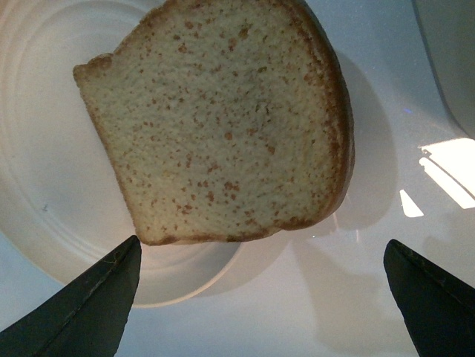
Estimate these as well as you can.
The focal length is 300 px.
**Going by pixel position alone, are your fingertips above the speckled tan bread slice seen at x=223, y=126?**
No.

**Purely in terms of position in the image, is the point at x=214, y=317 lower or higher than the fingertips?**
The point at x=214, y=317 is lower in the image.

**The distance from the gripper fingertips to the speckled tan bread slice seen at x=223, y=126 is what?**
The distance separating the speckled tan bread slice seen at x=223, y=126 from the fingertips is 5.6 cm.

